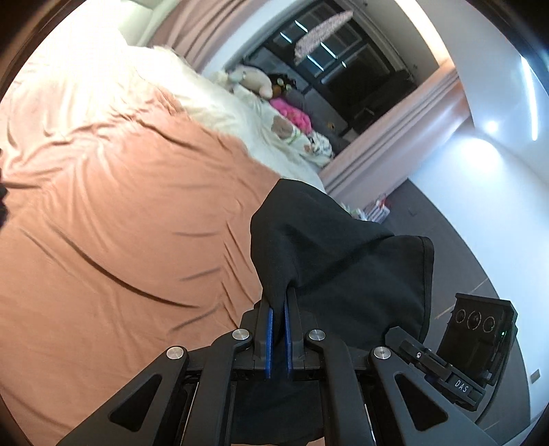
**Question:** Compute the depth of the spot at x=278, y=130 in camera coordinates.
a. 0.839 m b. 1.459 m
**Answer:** b. 1.459 m

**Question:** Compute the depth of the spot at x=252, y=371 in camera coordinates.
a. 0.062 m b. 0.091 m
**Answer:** a. 0.062 m

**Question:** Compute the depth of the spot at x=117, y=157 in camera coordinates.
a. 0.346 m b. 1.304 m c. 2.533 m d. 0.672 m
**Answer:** a. 0.346 m

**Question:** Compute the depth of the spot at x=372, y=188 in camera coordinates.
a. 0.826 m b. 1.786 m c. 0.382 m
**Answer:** b. 1.786 m

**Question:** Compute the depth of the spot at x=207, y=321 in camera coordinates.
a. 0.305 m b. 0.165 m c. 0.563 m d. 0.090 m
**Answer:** a. 0.305 m

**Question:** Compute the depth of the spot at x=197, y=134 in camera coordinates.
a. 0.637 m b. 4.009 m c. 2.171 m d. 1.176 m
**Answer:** a. 0.637 m

